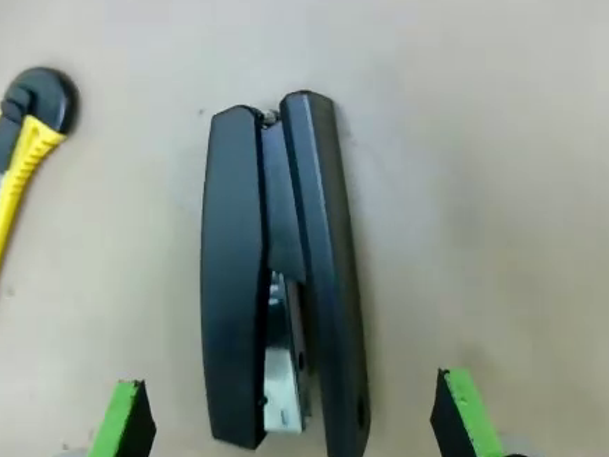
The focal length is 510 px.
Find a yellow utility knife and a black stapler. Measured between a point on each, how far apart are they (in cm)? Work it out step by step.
Yellow utility knife: at (39, 102), depth: about 17.9 cm
Black stapler: at (281, 301), depth: about 15.7 cm
Difference across the image: about 11.8 cm
Depth difference = 17.9 - 15.7 = 2.2 cm
Total distance = sqrt(difference across the image^2 + depth difference^2) = sqrt(11.8^2 + 2.2^2) = 12.0 cm
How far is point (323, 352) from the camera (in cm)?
15.3
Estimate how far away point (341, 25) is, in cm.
15.3
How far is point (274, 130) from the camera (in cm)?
14.5
